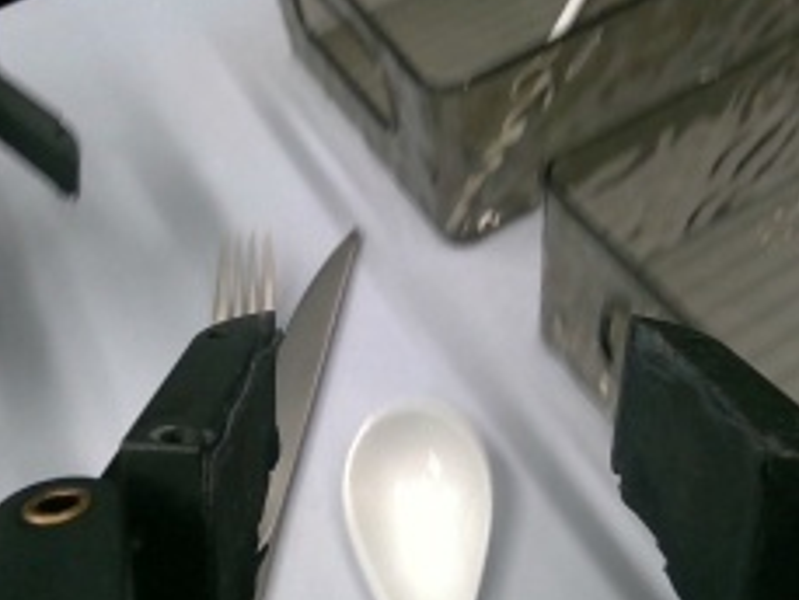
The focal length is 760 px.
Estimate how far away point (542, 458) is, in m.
0.23
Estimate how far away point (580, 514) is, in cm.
22.2
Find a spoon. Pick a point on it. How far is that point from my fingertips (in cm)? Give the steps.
Where the fingertips would meet: pixel (432, 358), depth ≈ 11.2 cm
Spoon: pixel (423, 535), depth ≈ 22.4 cm
Forward = object depth − fingertip depth = 22.4 − 11.2 = 11.2 cm
Right of the fingertips ≈ 0.6 cm
Down from the fingertips ≈ 5.9 cm
Straight-line distance = √(forward² + right² + down²) = √(11.2² + 0.6² + 5.9²) = 12.7 cm
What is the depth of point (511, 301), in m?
0.27
